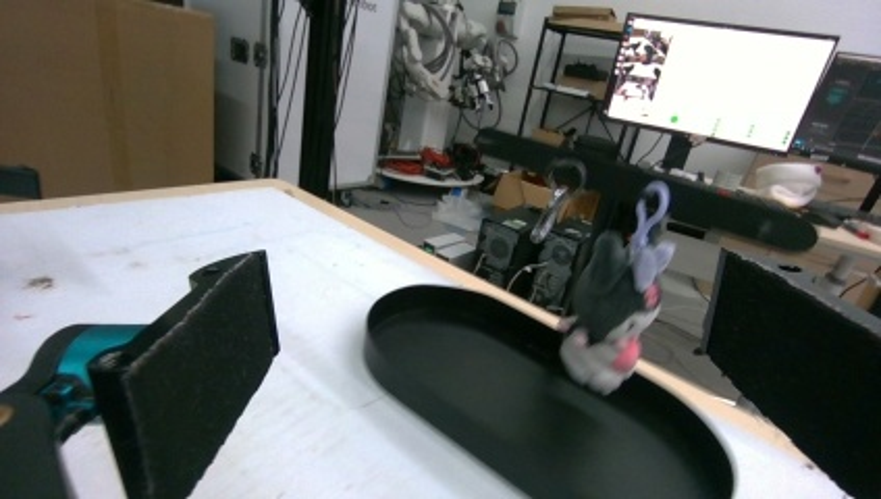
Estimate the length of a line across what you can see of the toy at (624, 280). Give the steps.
Actual size: about 15.4 cm
Endpoints: (581, 382), (665, 185)
Apparent size = sqrt((665 - 581)^2 + (382 - 185)^2) = 214 px
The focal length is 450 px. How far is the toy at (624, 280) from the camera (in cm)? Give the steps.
Depth = focal length * actual size / apparent size = 450 * 15.4 / 214 = 32.4 cm
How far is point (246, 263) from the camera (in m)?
0.082
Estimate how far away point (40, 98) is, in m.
1.465
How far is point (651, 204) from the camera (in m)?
0.301
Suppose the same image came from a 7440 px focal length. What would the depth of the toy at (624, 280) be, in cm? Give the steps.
Depth = focal length * actual size / apparent size = 7440 * 15.4 / 214 = 535.4 cm
